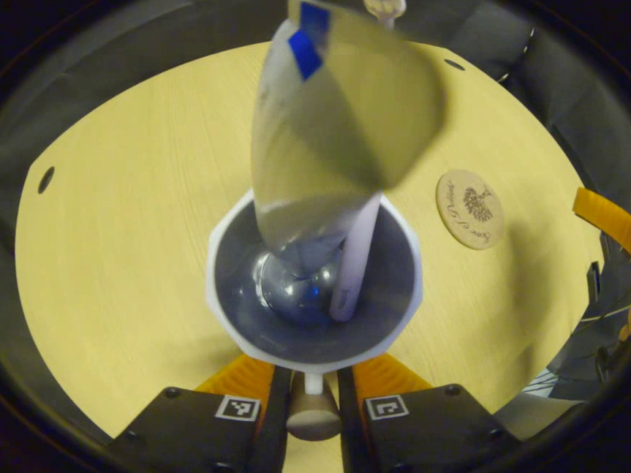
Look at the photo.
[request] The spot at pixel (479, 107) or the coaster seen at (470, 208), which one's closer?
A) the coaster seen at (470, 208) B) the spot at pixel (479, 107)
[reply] A
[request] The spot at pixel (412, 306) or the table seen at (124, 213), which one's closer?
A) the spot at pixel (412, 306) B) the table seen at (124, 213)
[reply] A
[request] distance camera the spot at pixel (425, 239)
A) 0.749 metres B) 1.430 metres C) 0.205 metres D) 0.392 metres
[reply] C
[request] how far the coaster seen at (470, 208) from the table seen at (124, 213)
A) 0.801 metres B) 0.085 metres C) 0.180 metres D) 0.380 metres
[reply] D
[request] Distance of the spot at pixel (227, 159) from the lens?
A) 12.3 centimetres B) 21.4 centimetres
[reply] B
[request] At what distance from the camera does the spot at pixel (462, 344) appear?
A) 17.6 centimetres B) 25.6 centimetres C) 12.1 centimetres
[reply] A
